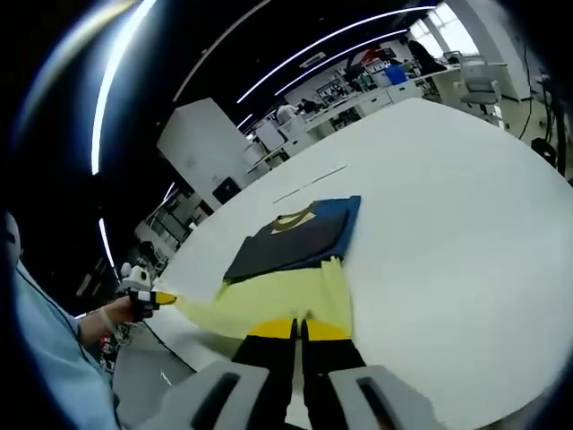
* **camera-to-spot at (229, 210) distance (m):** 1.18
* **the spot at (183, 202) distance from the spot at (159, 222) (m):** 1.11
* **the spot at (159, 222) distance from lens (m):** 5.07
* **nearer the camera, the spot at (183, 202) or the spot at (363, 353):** spot at (363, 353)
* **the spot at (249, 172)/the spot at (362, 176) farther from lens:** spot at (249, 172)
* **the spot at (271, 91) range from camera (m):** 5.06
